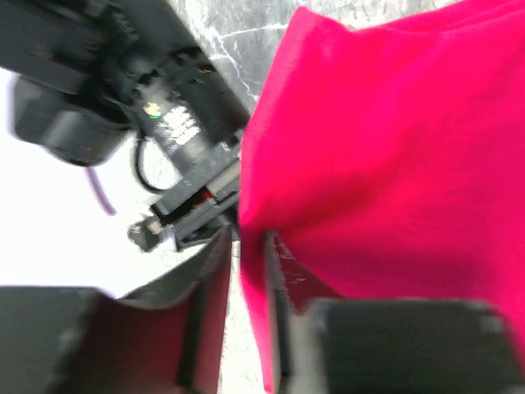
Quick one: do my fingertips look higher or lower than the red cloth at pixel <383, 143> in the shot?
lower

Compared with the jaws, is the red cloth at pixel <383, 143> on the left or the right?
right

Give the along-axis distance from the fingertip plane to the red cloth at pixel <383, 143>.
approx. 1.3 in

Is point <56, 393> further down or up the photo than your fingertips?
down

